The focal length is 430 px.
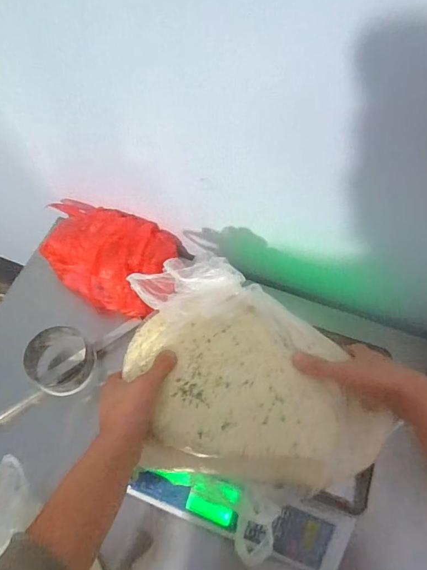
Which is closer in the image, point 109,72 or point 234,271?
point 234,271

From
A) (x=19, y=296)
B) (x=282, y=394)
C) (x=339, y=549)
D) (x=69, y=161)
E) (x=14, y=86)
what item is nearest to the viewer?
(x=282, y=394)

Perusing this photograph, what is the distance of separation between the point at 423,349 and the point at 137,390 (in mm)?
616

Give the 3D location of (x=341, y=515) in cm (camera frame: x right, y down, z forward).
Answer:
(16.1, 29.1, 53.9)

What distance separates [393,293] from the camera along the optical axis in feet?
2.170

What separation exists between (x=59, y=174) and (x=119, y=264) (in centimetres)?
97.6

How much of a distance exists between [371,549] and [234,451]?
411 mm

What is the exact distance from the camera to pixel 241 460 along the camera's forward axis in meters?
0.489

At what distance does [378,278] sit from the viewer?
0.659 metres

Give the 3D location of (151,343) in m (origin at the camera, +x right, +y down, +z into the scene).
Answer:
(-0.081, 0.077, 0.558)

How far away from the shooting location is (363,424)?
1.742 feet

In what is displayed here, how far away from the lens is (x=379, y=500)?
727mm

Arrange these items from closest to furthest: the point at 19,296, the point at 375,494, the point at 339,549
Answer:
the point at 339,549 → the point at 375,494 → the point at 19,296

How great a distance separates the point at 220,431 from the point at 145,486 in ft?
0.644

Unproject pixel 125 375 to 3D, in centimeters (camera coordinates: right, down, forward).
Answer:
(-11.2, 11.5, 54.0)

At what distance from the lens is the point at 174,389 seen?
51.6 centimetres

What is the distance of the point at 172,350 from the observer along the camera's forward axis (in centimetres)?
54.3

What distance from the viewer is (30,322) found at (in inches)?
33.15

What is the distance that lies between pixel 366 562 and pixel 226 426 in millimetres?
440

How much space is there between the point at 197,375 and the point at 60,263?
42.8cm

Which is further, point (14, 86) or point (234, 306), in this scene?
point (14, 86)

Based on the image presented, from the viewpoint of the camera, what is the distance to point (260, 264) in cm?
77.5

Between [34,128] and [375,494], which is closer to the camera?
[375,494]
